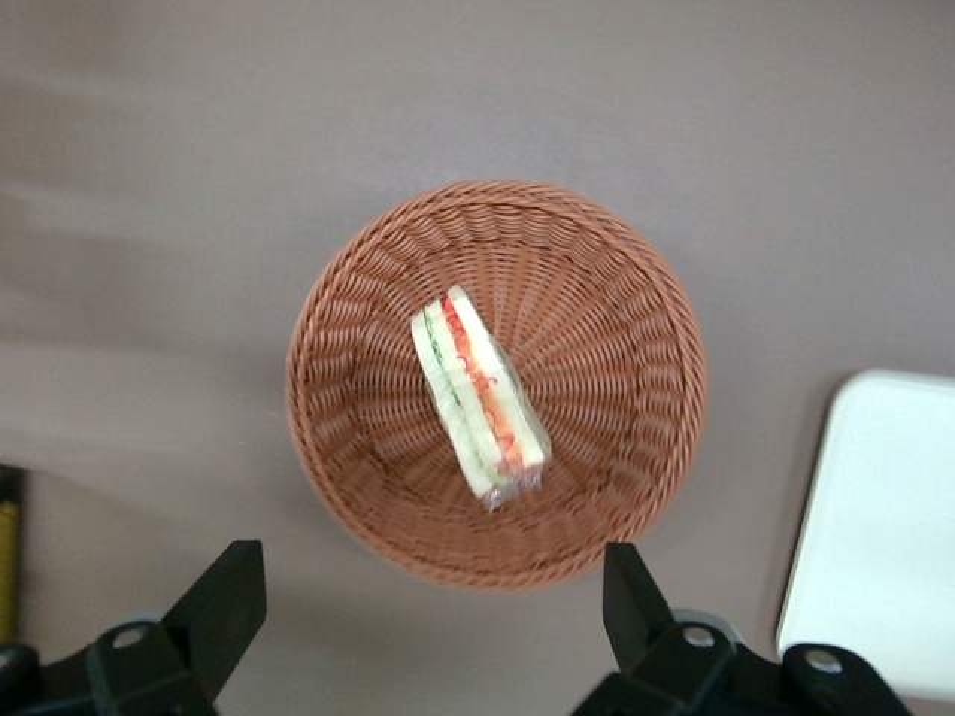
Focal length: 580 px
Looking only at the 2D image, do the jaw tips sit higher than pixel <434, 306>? No.
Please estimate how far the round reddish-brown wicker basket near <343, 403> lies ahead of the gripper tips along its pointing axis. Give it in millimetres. Close to 278 millimetres.
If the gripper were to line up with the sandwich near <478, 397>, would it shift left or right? Right, no doubt.
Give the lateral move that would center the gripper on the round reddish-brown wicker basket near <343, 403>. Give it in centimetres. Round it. Probably 9 centimetres left.
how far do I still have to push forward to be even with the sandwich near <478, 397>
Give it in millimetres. Looks like 199 millimetres.
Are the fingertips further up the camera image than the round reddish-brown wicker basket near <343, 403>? No.
